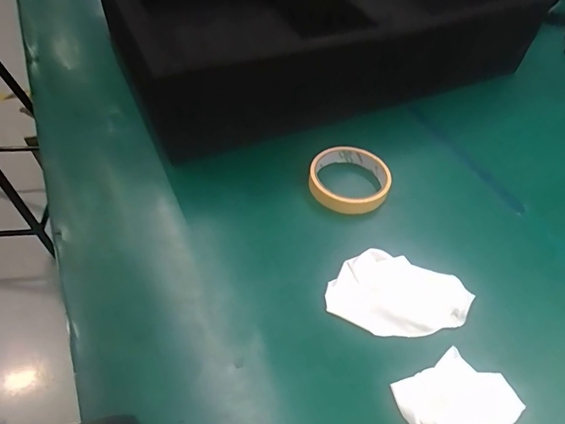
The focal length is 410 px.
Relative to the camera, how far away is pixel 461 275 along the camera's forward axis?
39.2 centimetres

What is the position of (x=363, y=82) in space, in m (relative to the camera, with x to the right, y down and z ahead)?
(0.099, -0.158, 0.495)

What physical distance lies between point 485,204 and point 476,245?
6.1cm

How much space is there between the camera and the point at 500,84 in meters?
0.623

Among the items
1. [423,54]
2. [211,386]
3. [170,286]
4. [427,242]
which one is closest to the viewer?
[211,386]

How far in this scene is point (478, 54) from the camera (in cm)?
56.8

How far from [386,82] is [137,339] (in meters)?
0.410

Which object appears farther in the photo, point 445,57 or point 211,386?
point 445,57

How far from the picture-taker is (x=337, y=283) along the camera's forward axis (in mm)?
375

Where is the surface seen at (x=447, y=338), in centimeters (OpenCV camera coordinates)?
(14.1, 10.8, 34.7)

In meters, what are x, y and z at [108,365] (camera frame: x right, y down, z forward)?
(-0.136, 0.120, 0.321)

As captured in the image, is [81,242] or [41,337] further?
[41,337]

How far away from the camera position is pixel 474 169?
0.488 m

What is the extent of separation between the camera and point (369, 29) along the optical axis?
45.0 centimetres

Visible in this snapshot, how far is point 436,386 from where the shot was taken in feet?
1.042

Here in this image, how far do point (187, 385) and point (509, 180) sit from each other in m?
0.419

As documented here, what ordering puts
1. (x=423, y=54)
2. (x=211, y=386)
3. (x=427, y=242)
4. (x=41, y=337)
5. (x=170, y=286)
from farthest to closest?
(x=41, y=337)
(x=423, y=54)
(x=427, y=242)
(x=170, y=286)
(x=211, y=386)

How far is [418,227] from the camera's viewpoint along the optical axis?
429 mm

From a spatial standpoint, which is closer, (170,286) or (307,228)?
(170,286)

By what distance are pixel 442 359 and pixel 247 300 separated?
6.67 inches

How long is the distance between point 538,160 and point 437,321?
299 mm

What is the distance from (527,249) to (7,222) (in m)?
1.352

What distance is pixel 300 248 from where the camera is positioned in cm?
40.6
